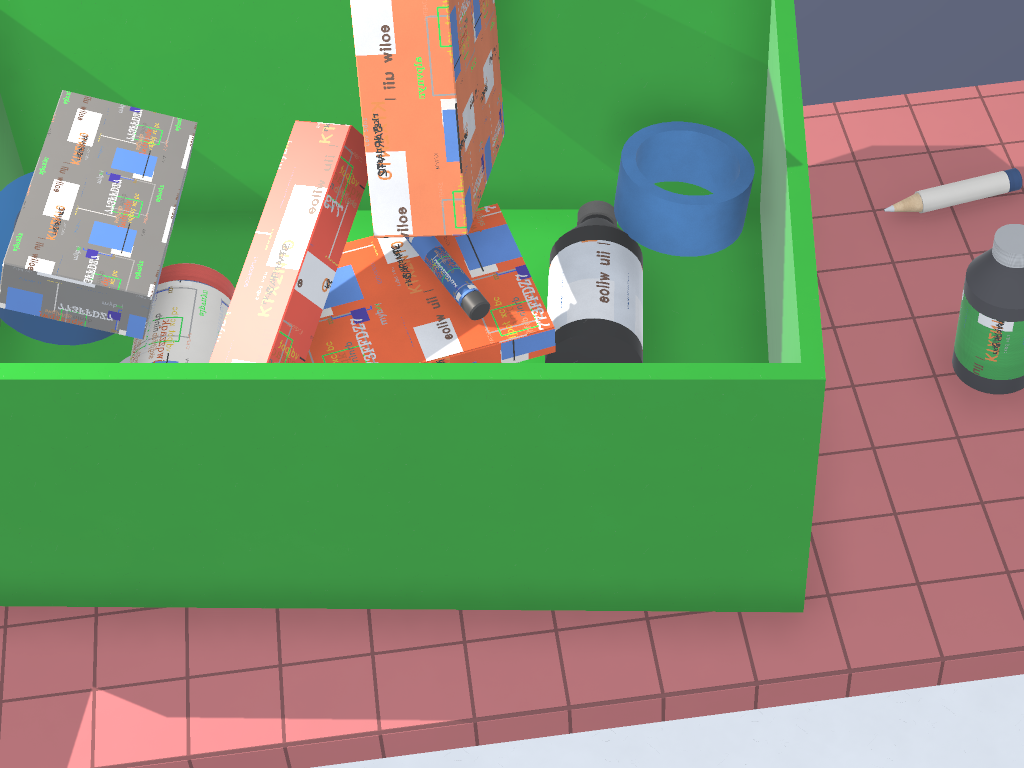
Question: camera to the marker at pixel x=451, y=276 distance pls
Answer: 129 cm

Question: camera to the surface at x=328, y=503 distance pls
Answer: 124 cm

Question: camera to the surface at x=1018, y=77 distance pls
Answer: 183 cm

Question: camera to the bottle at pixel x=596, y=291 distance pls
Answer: 141 cm

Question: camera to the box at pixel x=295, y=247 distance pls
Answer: 125 cm

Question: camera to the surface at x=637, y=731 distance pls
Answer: 219 cm

